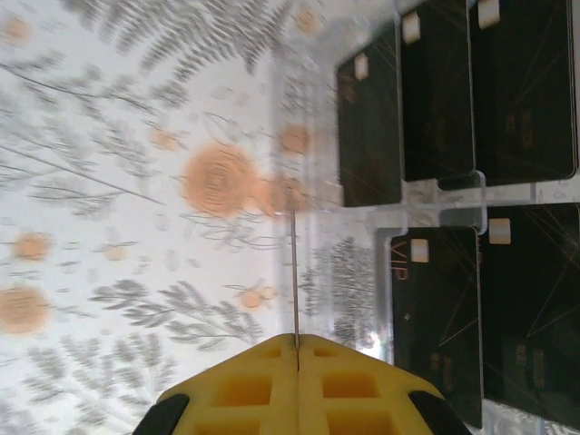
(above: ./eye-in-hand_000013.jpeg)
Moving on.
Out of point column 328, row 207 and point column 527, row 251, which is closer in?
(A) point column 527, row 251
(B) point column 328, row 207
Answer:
(A)
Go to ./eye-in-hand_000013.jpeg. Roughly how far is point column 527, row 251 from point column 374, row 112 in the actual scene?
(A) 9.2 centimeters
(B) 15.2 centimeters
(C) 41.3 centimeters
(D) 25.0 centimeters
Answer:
(A)
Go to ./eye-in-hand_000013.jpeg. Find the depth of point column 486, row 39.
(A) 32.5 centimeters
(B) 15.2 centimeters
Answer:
(B)
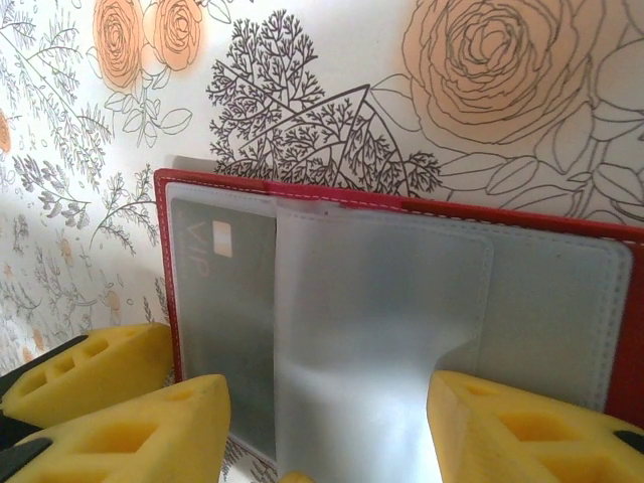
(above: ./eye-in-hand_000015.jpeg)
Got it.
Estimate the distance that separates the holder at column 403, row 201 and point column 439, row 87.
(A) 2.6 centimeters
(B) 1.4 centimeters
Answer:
(A)
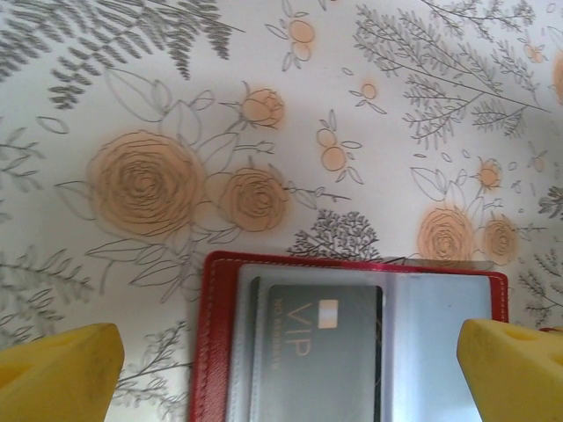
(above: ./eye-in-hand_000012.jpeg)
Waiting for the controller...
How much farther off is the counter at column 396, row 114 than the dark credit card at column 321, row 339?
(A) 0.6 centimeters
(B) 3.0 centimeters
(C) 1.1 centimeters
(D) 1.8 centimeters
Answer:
(B)
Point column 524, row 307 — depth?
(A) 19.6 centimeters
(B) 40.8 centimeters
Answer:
(A)
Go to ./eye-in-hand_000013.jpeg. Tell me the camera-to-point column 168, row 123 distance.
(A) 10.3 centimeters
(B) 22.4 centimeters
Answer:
(B)
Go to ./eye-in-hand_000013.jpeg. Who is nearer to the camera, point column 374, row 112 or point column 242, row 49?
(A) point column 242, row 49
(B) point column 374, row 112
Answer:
(B)
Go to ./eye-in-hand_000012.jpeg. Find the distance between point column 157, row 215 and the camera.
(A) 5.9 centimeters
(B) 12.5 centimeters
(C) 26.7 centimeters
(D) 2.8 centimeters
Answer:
(B)
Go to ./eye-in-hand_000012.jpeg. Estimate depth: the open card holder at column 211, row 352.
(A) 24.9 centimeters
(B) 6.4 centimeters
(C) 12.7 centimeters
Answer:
(C)
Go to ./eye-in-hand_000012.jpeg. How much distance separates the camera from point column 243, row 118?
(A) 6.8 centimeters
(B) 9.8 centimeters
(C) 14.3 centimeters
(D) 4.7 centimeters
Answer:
(C)
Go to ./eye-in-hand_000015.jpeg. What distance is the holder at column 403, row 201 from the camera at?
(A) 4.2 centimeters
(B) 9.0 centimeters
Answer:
(B)
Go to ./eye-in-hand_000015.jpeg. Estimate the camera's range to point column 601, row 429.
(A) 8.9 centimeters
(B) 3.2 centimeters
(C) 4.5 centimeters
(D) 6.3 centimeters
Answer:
(D)
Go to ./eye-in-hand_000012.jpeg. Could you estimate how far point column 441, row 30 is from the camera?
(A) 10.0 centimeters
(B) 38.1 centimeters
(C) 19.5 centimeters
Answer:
(C)
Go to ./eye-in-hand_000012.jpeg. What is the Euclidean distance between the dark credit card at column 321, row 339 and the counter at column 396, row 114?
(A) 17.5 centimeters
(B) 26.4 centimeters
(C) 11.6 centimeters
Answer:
(C)
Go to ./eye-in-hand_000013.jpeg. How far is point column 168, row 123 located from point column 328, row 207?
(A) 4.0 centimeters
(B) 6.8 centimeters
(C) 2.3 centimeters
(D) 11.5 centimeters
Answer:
(D)
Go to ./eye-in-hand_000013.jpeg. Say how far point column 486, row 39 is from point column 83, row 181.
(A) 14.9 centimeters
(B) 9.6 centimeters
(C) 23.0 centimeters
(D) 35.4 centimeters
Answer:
(C)
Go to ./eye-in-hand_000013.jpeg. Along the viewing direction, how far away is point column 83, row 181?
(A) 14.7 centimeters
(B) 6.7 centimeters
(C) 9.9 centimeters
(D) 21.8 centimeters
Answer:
(D)
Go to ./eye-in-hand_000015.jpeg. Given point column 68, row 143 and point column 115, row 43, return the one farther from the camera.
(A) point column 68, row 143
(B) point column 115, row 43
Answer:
(A)
